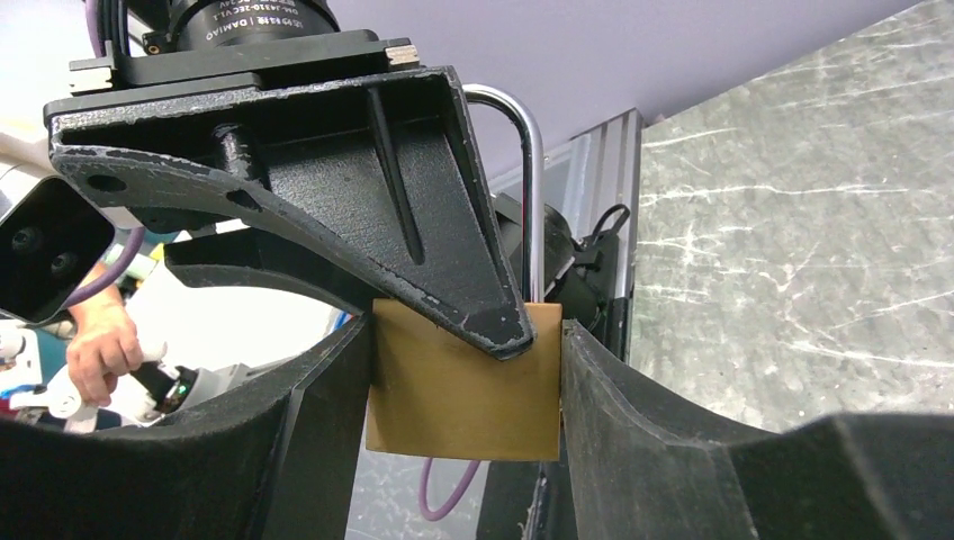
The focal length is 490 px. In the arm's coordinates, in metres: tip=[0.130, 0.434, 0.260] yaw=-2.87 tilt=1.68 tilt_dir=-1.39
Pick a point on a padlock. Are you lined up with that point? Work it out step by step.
Padlock: pixel (461, 405)
Going straight down, the gripper lands at: (467, 329)
Error right in the image ≈ -0.005 m
Error up in the image ≈ -0.024 m
Image right, in the arm's axes = (cos(yaw), sin(yaw)) = (cos(-2.87), sin(-2.87)) = (-0.963, -0.268)
Image up, in the arm's axes = (-sin(yaw), cos(yaw)) = (0.268, -0.963)
Move = error right × image right + error up × image up = -0.005 × (-0.963, -0.268) + (-0.024) × (0.268, -0.963) = (-0.002, 0.024) m
Target = tip + move = (0.130, 0.434) + (-0.002, 0.024) = (0.128, 0.458) m
Length of the move = √((-0.002)² + 0.024²) = 0.024 m
Lined up (within 0.02 m)? 0.024 ≥ 0.02, so no
